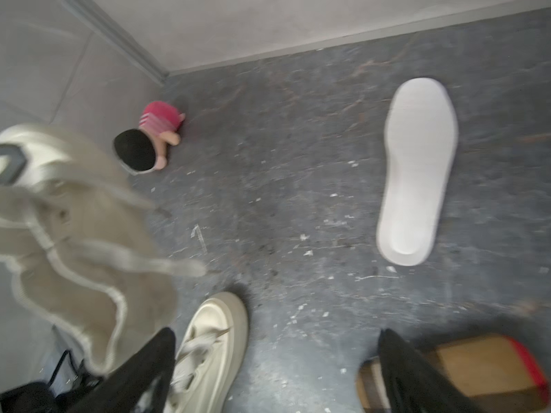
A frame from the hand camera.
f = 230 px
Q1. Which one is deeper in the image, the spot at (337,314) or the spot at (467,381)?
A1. spot at (337,314)

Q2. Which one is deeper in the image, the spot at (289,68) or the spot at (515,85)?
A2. spot at (289,68)

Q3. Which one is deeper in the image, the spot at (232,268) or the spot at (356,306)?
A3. spot at (232,268)

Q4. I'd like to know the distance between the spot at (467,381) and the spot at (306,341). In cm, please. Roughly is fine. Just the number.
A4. 17

